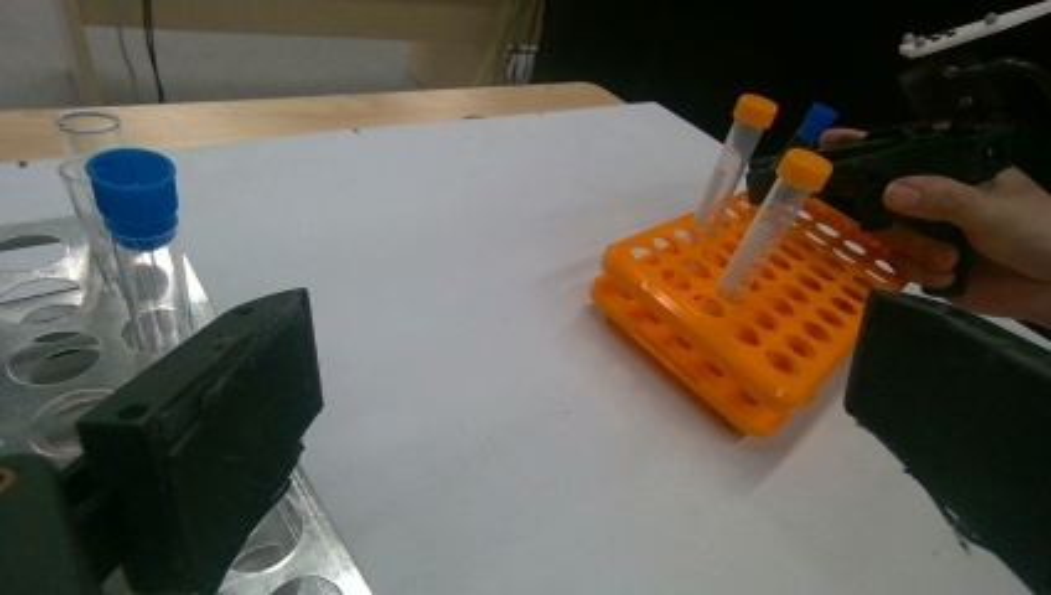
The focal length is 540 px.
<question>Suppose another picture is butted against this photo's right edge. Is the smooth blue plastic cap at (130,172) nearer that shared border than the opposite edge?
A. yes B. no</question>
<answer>B. no</answer>
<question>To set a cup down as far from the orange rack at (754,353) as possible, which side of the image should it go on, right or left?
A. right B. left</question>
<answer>B. left</answer>
